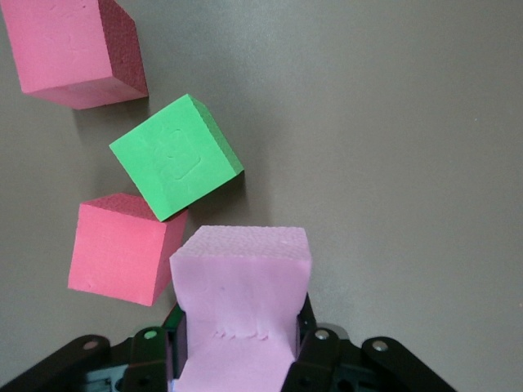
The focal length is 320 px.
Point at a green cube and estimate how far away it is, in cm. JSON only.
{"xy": [176, 155], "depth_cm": 20.3}
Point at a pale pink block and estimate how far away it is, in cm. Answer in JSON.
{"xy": [240, 278], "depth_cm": 13.1}
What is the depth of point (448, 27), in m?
0.25
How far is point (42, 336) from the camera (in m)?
0.29
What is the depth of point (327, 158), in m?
0.26
